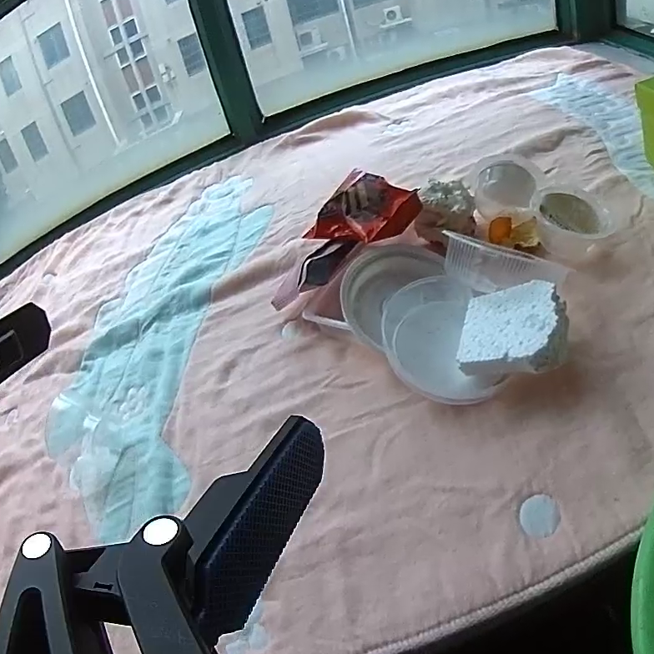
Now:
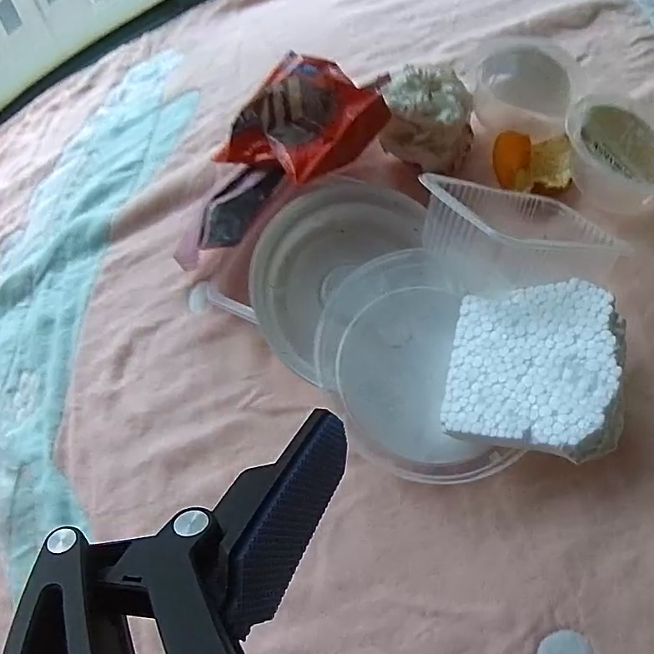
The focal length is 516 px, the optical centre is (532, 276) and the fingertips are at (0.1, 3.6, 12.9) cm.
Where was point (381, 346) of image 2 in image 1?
[421, 331]
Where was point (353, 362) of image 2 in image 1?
[403, 342]
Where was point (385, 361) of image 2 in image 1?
[424, 339]
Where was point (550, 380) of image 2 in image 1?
[519, 328]
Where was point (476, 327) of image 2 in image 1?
[477, 312]
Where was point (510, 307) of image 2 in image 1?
[496, 299]
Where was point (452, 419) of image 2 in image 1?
[463, 356]
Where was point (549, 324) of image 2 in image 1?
[518, 302]
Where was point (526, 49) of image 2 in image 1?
[507, 163]
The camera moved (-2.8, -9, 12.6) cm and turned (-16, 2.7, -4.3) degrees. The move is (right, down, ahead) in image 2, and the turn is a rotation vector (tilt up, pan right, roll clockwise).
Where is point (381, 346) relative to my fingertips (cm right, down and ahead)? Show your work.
Same point in image 1: (421, 331)
Lens distortion: small
Corrected for the turn = (421, 331) rotated by (16, -2.7, 4.3) degrees = (395, 176)
Shift in y = 176 − 346 = -170 px
Pixels from centre = 176 − 276 = -100 px
Depth = (focal length × move down − pixels from centre × move ahead) ÷ shift = (516 × (-9) − (-100) × 12.6) ÷ (-170) = (-4644 − (-1260)) ÷ (-170) = -3384 ÷ (-170) = 19.9 cm
Right of the camera ≈ -6.0 cm
Down from the camera ≈ 2.8 cm
Offset = (right, down, depth) − fingertips = (-6.0, 2.8, 19.9) − (0.1, 3.6, 12.9) = (-6.1, -0.8, 7.0) cm
Between the fingers? no
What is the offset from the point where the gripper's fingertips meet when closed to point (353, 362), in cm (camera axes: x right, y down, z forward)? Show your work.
Same point in image 1: (403, 342)
Lens distortion: small
Corrected for the turn = (403, 342) rotated by (16, -2.7, 4.3) degrees = (377, 186)
Shift in y = 186 − 362 = -176 px
Pixels from centre = 186 − 276 = -90 px
Depth = (focal length × move down − pixels from centre × move ahead) ÷ shift = (516 × (-9) − (-90) × 12.6) ÷ (-176) = (-4644 − (-1134)) ÷ (-176) = -3510 ÷ (-176) = 19.9 cm
Right of the camera ≈ -7.3 cm
Down from the camera ≈ 3.5 cm
Offset = (right, down, depth) − fingertips = (-7.3, 3.5, 19.9) − (0.1, 3.6, 12.9) = (-7.4, -0.1, 7.0) cm
Between the fingers? no
